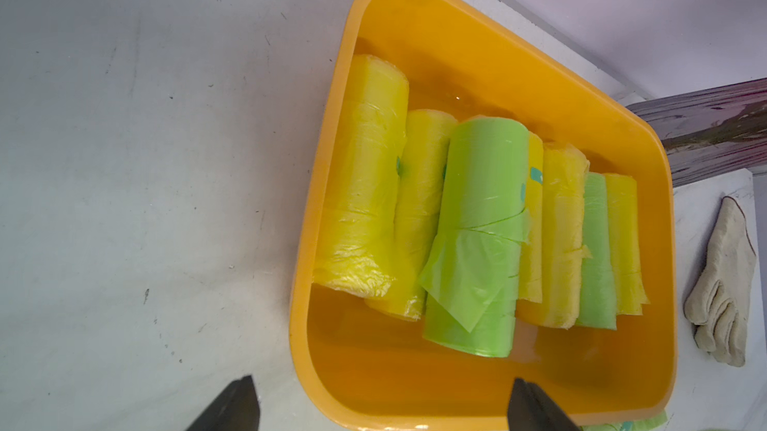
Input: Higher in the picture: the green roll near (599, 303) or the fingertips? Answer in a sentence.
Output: The green roll near (599, 303) is higher in the picture.
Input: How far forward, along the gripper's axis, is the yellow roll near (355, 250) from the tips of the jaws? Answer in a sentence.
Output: The along-axis distance from the fingertips to the yellow roll near (355, 250) works out to 9.8 cm.
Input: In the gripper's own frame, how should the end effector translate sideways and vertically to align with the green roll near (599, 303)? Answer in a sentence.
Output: In the tool frame, pointing the fingers straight at the green roll near (599, 303) calls for a shift of 17.3 cm to the right and 11.7 cm down.
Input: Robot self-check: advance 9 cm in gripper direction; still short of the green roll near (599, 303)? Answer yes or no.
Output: yes
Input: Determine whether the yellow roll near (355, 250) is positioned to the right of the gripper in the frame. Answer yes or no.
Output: no
